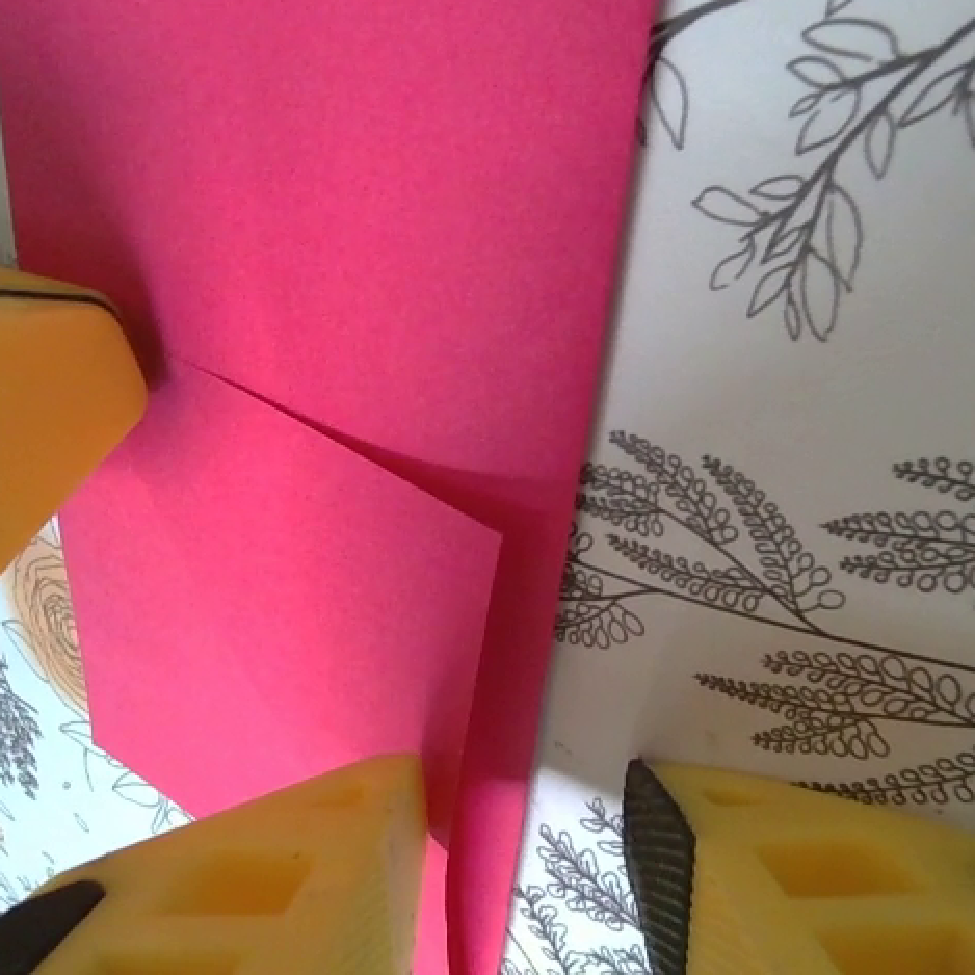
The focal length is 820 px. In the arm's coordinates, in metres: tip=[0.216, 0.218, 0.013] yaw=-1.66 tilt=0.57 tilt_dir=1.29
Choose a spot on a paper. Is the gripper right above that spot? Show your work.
Paper: at (348, 186)
Spot straight below the gripper: (556, 764)
Error right in the picture: about -0.024 m
Error up in the picture: about 0.065 m
Picture right, in the arm's axes = (cos(yaw), sin(yaw)) = (cos(-1.66), sin(-1.66)) = (-0.089, -0.996)
Picture up, in the arm's axes = (-sin(yaw), cos(yaw)) = (0.996, -0.089)
Move = error right * picture right + error up * picture up = -0.024 * (-0.089, -0.996) + 0.065 * (0.996, -0.089) = (0.067, 0.018) m
Goal = tip + move = (0.216, 0.218) + (0.067, 0.018) = (0.283, 0.236) m
Distance to move = sqrt(0.067^2 + 0.018^2) = 0.069 m
Lined up (within 0.02 m)? 0.069 >= 0.02, so no
